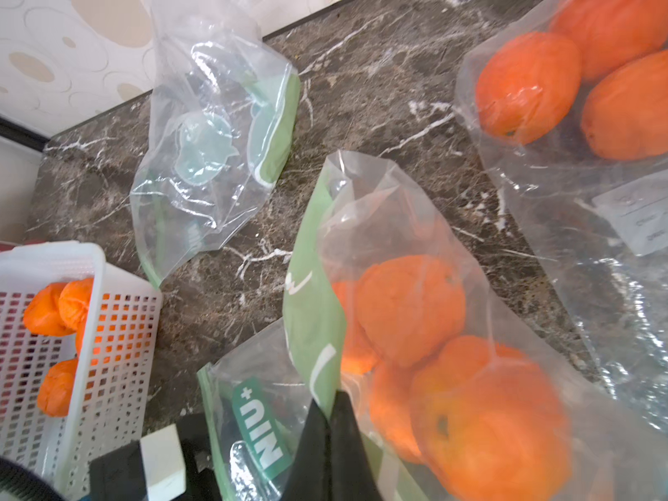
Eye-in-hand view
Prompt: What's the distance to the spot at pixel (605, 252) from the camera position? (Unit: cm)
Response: 22.0 cm.

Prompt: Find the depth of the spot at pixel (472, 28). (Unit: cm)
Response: 30.1 cm.

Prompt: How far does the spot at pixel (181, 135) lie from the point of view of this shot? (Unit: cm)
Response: 32.7 cm.

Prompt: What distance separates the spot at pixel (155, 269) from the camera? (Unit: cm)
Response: 33.4 cm.

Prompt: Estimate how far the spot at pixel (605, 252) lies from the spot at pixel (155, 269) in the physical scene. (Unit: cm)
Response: 44.2 cm.

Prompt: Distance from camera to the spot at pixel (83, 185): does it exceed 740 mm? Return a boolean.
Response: False

